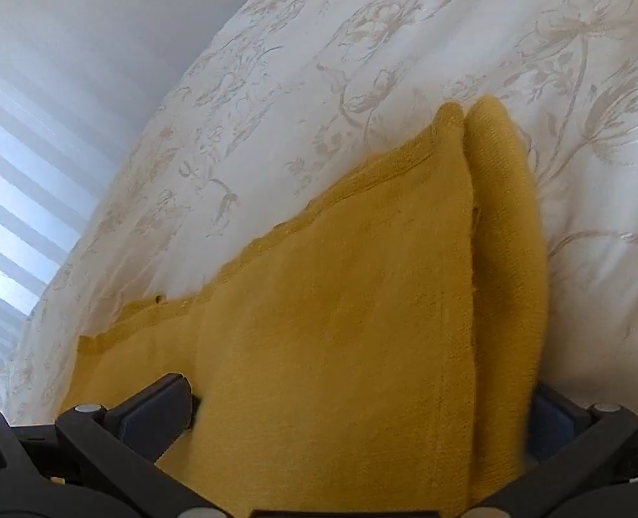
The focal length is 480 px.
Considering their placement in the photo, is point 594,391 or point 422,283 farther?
point 422,283

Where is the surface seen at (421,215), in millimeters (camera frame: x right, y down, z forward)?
(38, -16, 173)

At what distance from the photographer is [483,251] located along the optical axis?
0.149 meters

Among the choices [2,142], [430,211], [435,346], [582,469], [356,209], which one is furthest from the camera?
[2,142]

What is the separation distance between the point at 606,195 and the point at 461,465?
0.097 m

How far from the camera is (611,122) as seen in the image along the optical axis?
0.146 meters

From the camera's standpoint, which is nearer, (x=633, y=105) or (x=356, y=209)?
(x=633, y=105)

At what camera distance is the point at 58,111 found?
1.389 metres

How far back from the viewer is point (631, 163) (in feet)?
0.434

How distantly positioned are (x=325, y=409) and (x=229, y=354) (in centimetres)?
8.3

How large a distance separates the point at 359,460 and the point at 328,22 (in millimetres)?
417

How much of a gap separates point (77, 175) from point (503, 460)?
163.5 cm

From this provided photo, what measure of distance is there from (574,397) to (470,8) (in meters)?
0.249

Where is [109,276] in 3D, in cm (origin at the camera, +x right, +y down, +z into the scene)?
(-25.3, 2.0, 54.3)

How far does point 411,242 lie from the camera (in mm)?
169

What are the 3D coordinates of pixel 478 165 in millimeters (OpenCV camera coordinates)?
(58, -35, 167)

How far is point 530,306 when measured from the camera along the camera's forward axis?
128 mm

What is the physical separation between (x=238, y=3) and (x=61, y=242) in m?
1.072

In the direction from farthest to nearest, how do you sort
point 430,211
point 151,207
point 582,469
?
point 151,207
point 430,211
point 582,469

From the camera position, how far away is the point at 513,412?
0.371 ft

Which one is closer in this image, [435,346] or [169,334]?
[435,346]

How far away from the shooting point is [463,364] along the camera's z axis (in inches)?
4.94

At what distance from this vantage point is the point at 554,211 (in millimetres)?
149
